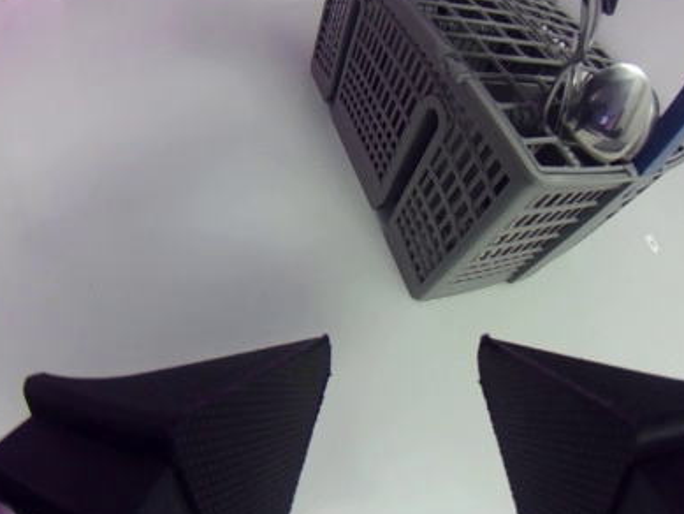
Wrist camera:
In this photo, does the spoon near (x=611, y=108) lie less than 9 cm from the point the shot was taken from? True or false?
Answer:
false
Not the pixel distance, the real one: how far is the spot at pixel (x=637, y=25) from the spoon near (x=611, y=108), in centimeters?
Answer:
56.5 cm
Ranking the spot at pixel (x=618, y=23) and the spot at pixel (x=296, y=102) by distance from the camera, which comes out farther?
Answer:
the spot at pixel (x=618, y=23)
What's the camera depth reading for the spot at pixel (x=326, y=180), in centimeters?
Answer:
24.8 cm
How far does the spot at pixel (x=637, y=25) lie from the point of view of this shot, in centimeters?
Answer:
41.9 cm
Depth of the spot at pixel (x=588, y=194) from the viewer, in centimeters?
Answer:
14.6 cm
